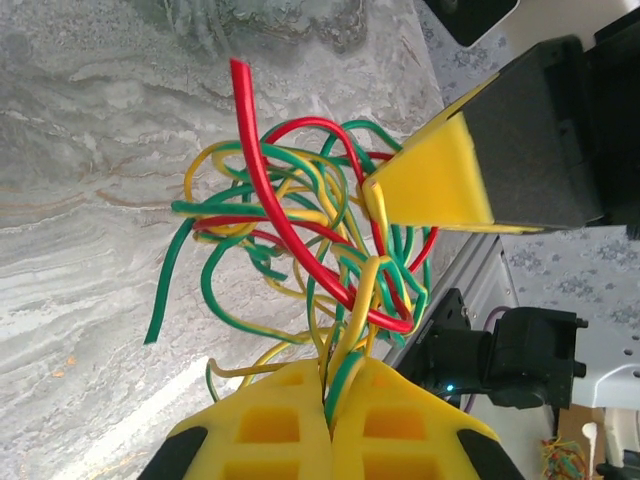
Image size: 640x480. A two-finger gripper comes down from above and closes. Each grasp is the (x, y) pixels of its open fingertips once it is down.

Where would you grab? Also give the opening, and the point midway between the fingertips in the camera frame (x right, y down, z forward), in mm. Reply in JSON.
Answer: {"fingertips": [[230, 349], [240, 304]], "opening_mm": 28, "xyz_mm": [-55, 53, 242]}

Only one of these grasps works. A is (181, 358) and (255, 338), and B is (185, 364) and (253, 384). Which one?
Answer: B

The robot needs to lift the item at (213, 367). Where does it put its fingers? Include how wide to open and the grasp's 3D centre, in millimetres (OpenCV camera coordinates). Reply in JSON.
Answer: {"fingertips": [[214, 394], [228, 344]], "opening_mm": 31, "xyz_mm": [-64, 80, 243]}

